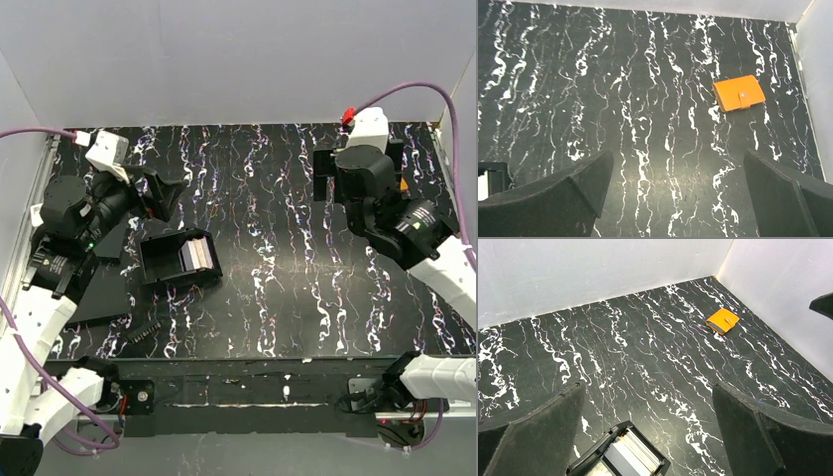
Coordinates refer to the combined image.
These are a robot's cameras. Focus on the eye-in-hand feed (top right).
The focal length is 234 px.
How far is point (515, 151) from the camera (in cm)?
44.5
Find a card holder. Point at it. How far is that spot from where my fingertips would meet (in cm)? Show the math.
Where the fingertips would meet: at (678, 154), depth ≈ 14.9 cm
Card holder: at (739, 93), depth ≈ 53.0 cm
Ahead = object depth - fingertip depth = 53.0 - 14.9 = 38.1 cm
Right of the fingertips ≈ 13.3 cm
Down from the fingertips ≈ -8.9 cm
Total distance = sqrt(ahead^2 + right^2 + down^2) = sqrt(38.1^2 + 13.3^2 + (-8.9)^2) = 41.3 cm
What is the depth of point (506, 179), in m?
0.403
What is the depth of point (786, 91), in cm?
58.0
